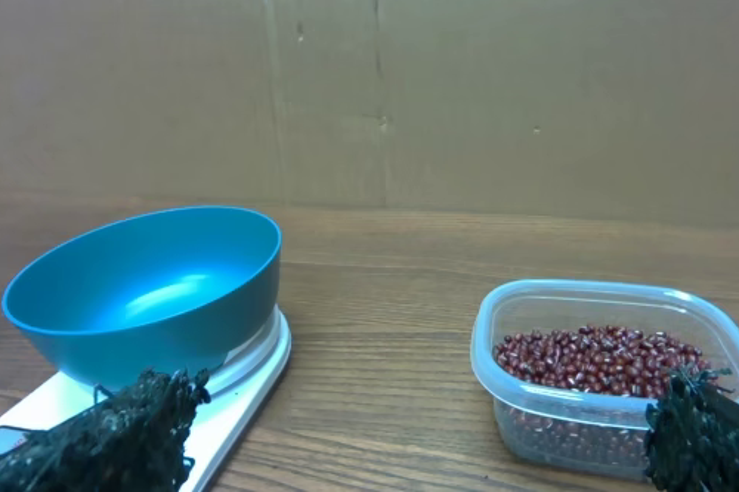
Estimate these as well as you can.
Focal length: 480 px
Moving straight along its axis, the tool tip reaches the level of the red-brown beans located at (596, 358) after seventeen centimetres.
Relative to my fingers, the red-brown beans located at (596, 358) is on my right.
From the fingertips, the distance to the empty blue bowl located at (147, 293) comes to thirty-seven centimetres.
